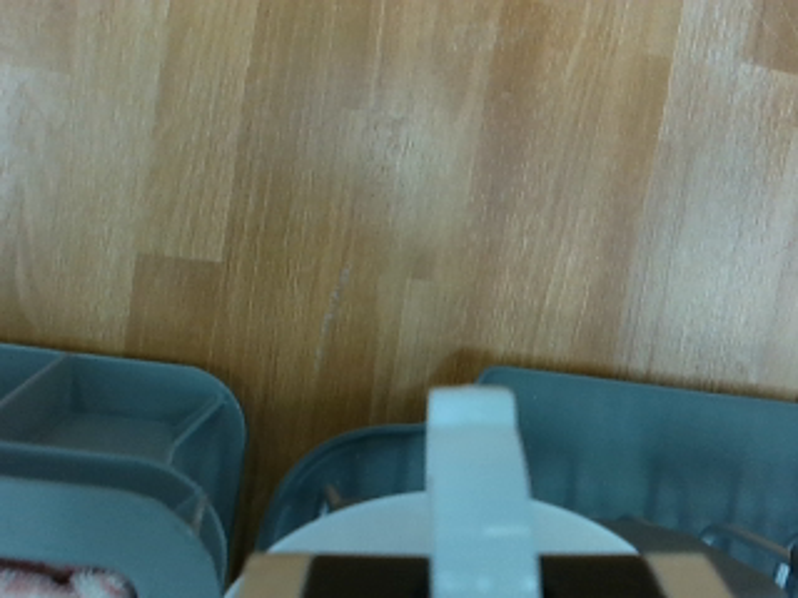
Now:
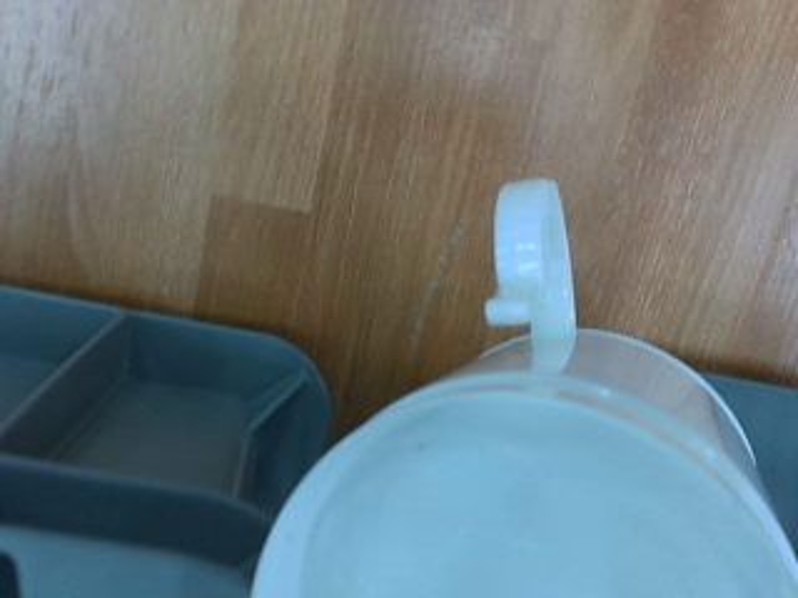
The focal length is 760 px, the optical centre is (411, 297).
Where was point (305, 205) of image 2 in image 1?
[217, 256]
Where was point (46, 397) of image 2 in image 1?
[8, 402]
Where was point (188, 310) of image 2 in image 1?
[119, 352]
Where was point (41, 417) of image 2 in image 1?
[4, 417]
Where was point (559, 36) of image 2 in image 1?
[412, 114]
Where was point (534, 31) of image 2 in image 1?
[392, 111]
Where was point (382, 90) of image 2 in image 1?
[275, 161]
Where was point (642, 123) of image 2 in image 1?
[483, 177]
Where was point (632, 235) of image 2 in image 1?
[485, 266]
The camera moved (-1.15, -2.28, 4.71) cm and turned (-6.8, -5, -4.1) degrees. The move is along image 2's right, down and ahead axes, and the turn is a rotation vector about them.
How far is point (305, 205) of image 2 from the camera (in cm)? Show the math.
Same point in image 1: (217, 256)
Lens distortion: small
Without the rotation = (217, 256) rotated by (6.8, 5, 4.1) degrees = (291, 155)
Parallax in y = 155 - 205 = -50 px
Pixels from centre = 155 - 297 = -142 px
Depth = (focal length * move down - pixels from centre * move ahead) / parallax = (760 * (-2.28) - (-142) * 4.71) / (-50) = (-1732.8 - (-668.82)) / (-50) = -1063.98 / (-50) = 21.3 cm
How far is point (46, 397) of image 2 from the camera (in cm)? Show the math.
Same point in image 1: (8, 402)
Lens distortion: small
Without the rotation = (8, 402) rotated by (6.8, 5, 4.1) degrees = (89, 283)
Parallax in y = 283 - 397 = -114 px
Pixels from centre = 283 - 297 = -14 px
Depth = (focal length * move down - pixels from centre * move ahead) / parallax = (760 * (-2.28) - (-14) * 4.71) / (-114) = (-1732.8 - (-65.94)) / (-114) = -1666.86 / (-114) = 14.6 cm
